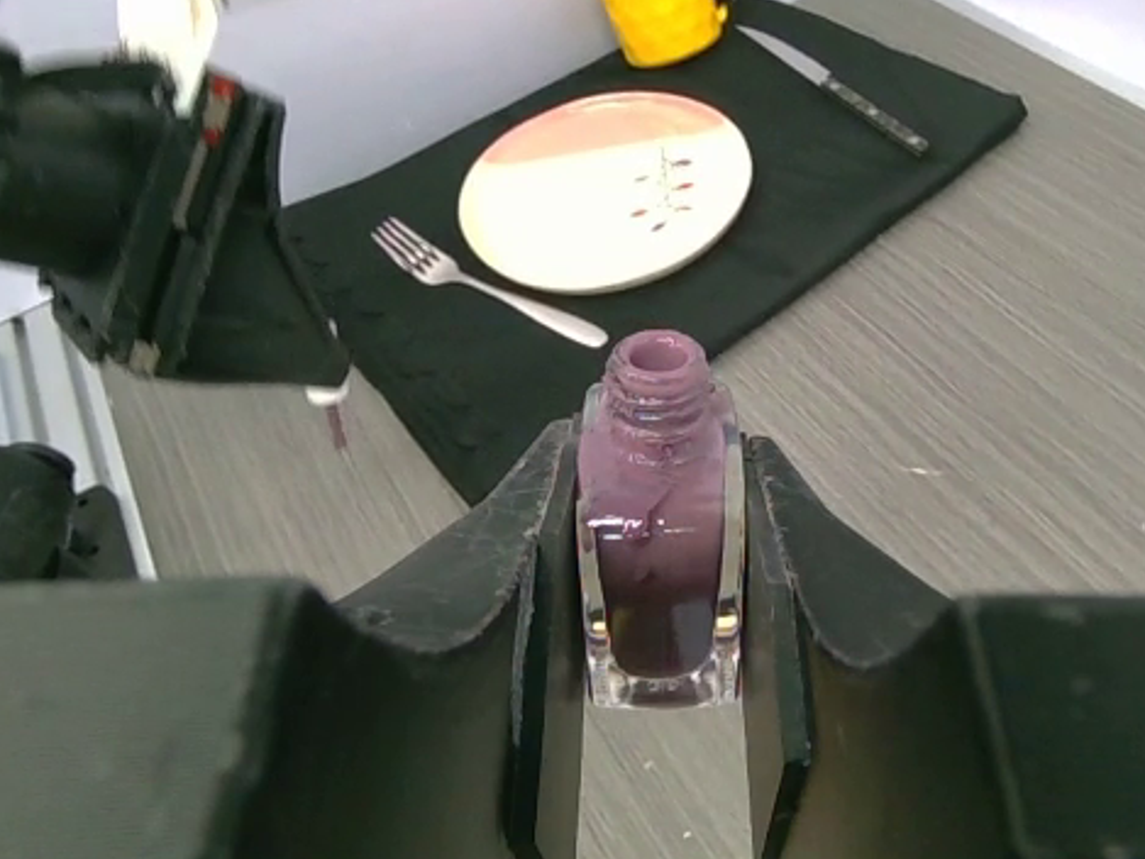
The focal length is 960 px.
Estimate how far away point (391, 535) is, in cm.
53.0
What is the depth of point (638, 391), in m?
0.115
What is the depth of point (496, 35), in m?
0.771
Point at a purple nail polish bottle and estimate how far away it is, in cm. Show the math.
Location: (660, 513)
Edge pixels: (660, 330), (660, 704)
Size in pixels = 704 - 330 = 374 px
Actual size ~ 4.8 cm
Depth = focal length * actual size / size in pixels = 960 * 4.8 / 374 = 12.3 cm
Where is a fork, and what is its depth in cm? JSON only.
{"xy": [394, 235], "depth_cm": 68.4}
